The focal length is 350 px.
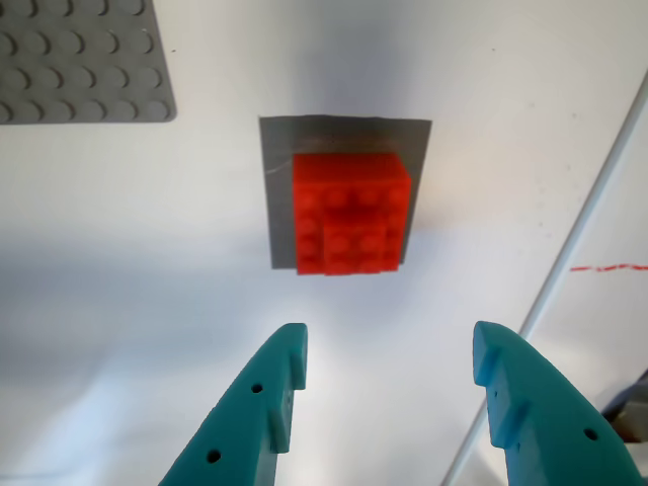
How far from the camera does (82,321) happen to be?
132 mm

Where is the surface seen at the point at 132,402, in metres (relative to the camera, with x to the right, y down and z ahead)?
(-0.089, 0.075, 0.164)

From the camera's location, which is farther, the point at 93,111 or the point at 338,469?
the point at 338,469

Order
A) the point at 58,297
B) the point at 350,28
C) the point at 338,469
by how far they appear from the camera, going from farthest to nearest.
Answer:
the point at 338,469, the point at 58,297, the point at 350,28

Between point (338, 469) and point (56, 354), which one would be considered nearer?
point (56, 354)

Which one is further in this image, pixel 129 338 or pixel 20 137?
pixel 129 338

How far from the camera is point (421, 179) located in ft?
0.349

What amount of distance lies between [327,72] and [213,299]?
0.086 meters

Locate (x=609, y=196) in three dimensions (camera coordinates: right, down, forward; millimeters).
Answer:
(91, -13, 114)

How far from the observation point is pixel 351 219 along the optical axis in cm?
8.5

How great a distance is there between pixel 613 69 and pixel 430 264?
0.241 feet

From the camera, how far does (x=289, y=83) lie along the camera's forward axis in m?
0.088

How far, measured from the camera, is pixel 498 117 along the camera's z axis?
9.7cm

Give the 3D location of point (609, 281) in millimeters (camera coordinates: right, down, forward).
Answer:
(109, 17, 138)

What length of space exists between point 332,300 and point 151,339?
0.073m

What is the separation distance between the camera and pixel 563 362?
169mm

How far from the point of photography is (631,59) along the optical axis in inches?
3.54

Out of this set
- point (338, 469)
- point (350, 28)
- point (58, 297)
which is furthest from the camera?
point (338, 469)

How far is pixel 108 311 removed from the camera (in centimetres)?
13.0

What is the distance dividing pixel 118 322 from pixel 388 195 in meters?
0.111

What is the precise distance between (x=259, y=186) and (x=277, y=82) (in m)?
0.029

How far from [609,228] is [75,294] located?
0.607 ft

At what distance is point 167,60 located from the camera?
0.083 meters
